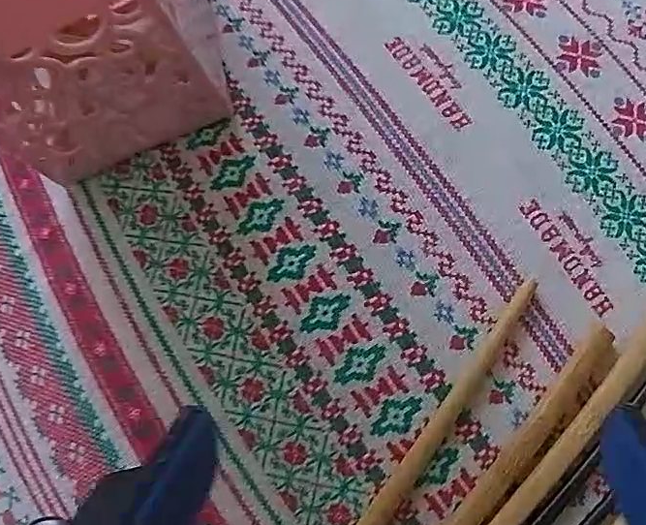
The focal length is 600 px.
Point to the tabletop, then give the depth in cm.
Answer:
(510,37), 18.6 cm

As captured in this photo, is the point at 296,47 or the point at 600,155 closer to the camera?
the point at 600,155

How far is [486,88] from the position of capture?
0.600 ft

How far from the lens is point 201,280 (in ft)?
0.60

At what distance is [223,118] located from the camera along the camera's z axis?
7.68 inches

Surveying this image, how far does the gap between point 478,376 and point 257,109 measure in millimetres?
110

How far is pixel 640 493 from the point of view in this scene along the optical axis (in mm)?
87

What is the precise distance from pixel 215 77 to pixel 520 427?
5.37 inches

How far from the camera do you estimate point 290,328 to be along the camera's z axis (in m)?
0.18

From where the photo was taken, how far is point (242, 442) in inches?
6.76

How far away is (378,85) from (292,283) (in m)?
0.07

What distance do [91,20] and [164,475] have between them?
9.8 centimetres

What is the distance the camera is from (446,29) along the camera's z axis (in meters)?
0.19

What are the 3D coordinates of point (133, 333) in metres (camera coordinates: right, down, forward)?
(-0.061, 0.022, 0.185)

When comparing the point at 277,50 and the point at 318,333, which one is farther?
the point at 277,50

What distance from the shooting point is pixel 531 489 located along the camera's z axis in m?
0.15

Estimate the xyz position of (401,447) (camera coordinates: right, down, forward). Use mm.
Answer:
(21, 53, 164)
